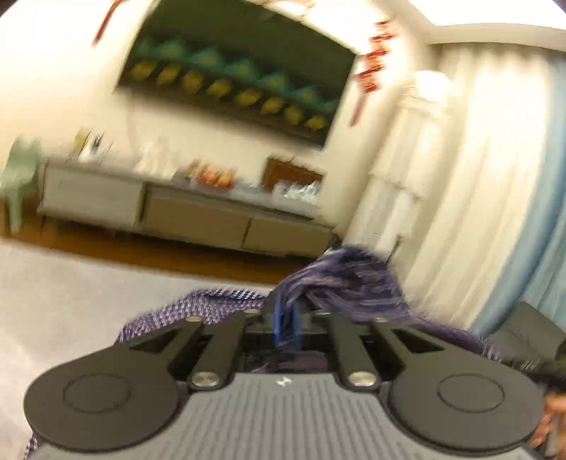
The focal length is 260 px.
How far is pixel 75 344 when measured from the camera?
27.6 cm

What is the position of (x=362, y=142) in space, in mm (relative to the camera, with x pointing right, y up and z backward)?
(597, 748, -1860)

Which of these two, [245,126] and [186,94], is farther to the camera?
[245,126]

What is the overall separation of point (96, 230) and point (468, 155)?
245.5 centimetres

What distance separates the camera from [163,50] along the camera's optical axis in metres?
1.07

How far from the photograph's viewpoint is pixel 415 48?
160.5cm

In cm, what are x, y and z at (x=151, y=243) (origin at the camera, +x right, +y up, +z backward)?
(-78.4, -1.6, -144.1)

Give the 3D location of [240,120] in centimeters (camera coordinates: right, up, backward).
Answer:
(-26.7, 74.4, -150.9)

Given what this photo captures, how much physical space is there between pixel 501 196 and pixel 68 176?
96.83 inches

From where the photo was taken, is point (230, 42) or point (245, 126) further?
point (245, 126)

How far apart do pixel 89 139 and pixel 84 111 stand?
187 mm

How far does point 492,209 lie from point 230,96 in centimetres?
173.7

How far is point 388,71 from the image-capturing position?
1.65m

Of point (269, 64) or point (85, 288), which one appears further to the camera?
point (269, 64)

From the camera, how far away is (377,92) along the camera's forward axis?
1711 millimetres

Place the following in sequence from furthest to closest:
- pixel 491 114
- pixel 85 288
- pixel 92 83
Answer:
pixel 491 114, pixel 92 83, pixel 85 288

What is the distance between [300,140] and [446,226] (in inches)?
45.34

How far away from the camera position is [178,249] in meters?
1.49

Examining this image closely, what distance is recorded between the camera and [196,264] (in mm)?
1440

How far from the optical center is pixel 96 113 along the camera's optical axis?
1.14 meters

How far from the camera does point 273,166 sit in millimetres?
1680

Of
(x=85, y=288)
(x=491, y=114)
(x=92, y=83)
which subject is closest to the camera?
(x=85, y=288)

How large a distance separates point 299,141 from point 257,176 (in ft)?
1.17
